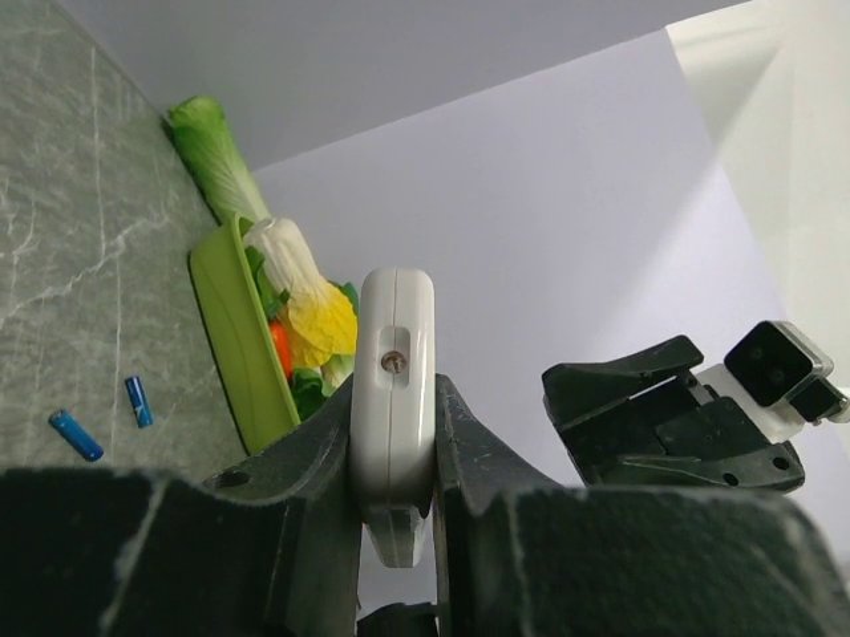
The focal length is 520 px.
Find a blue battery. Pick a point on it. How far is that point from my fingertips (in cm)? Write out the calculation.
Where the fingertips would meet: at (402, 383), depth ≈ 14.9 cm
Blue battery: at (60, 421), depth ≈ 33.8 cm
Forward = object depth − fingertip depth = 33.8 − 14.9 = 18.9 cm
Right of the fingertips ≈ -23.3 cm
Down from the fingertips ≈ 4.8 cm
Straight-line distance = √(forward² + right² + down²) = √(18.9² + (-23.3)² + 4.8²) = 30.4 cm
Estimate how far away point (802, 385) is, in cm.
29.8
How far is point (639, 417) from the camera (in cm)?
30.8
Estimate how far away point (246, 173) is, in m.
0.799
